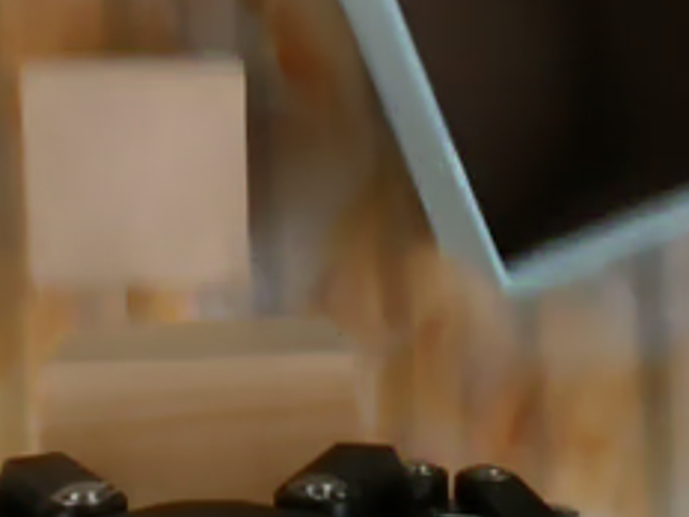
**Please report the distance between the lens and the block at (135, 191). In mm, please. Roughly is fine.**
In camera coordinates, the block at (135, 191) has a depth of 346 mm.

**Hey, how wide's the block at (135, 191), in mm? Roughly is fine.**
From the image, the width of the block at (135, 191) is estimated at 57 mm.

